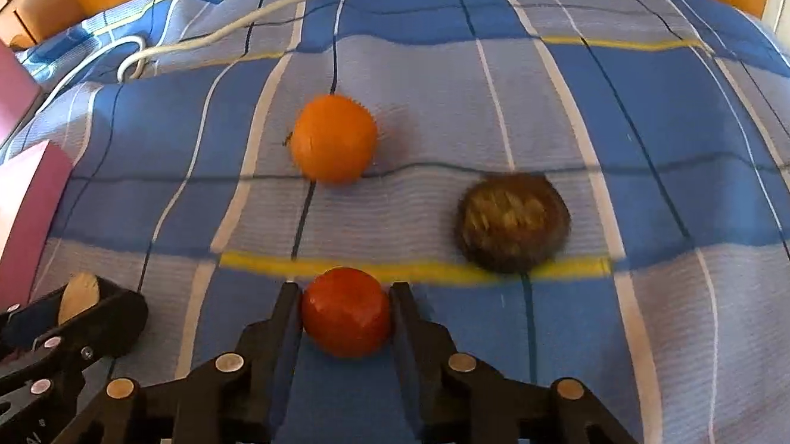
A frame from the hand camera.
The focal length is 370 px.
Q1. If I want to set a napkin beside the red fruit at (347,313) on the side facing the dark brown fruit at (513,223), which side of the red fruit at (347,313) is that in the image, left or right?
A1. right

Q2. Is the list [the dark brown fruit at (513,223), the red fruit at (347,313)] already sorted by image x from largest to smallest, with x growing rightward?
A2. yes

